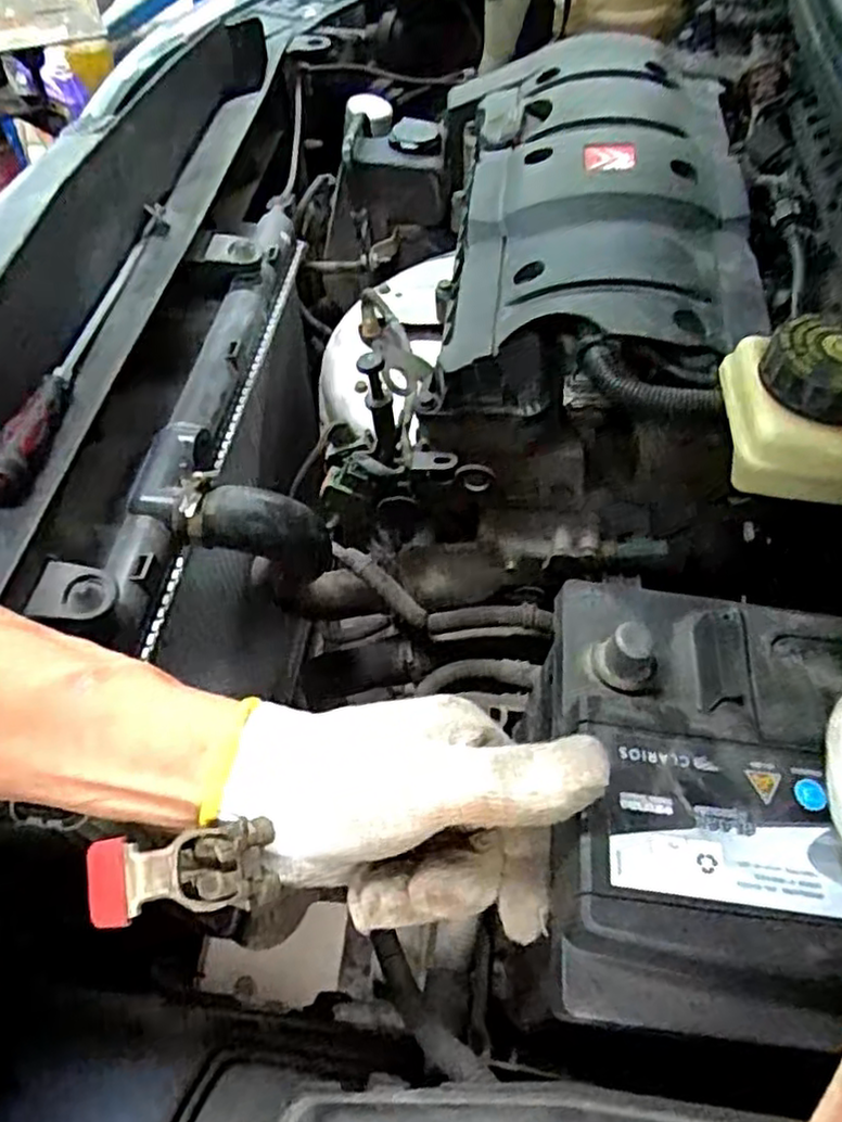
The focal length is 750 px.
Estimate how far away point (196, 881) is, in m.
0.268
